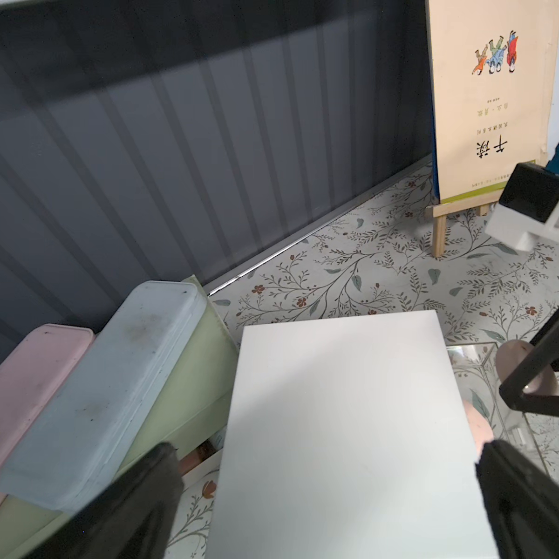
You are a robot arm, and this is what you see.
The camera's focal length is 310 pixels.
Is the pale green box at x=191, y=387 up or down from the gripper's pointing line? down
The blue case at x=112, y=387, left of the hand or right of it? left
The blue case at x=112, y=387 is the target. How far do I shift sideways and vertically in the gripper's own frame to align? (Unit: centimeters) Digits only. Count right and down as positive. (-18.7, 11.4)
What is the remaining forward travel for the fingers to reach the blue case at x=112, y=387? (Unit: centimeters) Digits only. 14.2
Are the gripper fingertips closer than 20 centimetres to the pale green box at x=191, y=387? Nope.
